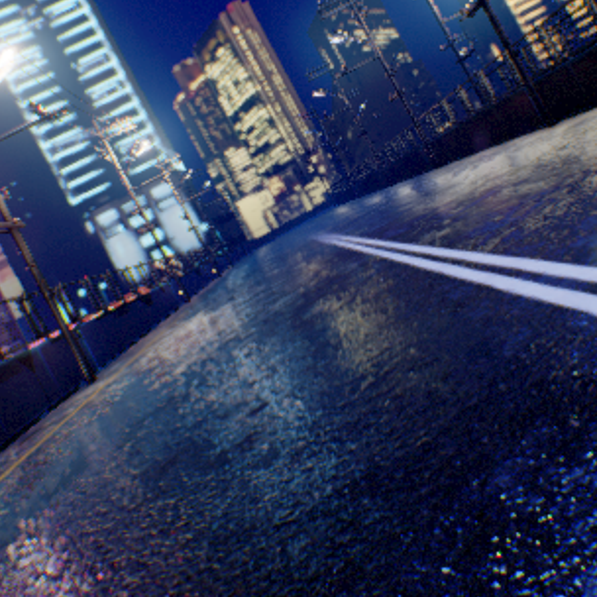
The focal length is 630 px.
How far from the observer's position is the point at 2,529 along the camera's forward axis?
5.81 m

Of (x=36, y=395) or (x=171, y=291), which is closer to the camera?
(x=36, y=395)

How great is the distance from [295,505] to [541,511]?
127cm

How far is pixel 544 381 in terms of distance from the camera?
2.68 m

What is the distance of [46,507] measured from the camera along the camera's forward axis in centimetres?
568

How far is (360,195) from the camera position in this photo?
59631 mm

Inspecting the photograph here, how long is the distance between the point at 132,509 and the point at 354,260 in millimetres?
7059

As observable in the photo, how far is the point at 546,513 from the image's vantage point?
6.32ft

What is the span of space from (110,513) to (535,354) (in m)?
2.92

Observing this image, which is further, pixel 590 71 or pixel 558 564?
pixel 590 71

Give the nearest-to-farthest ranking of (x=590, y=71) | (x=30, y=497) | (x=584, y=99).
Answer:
(x=30, y=497) → (x=590, y=71) → (x=584, y=99)

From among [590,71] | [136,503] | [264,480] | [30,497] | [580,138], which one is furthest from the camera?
[590,71]

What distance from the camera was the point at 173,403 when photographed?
7048 mm

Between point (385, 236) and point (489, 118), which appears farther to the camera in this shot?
point (489, 118)

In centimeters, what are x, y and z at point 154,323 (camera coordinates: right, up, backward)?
(-547, -69, -2549)

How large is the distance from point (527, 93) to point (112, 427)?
1504 cm

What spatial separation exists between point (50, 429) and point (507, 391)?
9643 mm

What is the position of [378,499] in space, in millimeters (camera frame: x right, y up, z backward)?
(317, -737, -2587)

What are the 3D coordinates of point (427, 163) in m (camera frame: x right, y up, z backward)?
(6.76, 7.10, -31.68)

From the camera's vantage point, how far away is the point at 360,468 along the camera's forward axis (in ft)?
9.64

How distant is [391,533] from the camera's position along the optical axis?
2.32 m

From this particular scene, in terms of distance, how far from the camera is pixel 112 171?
80.3 meters

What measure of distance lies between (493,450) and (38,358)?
13922mm
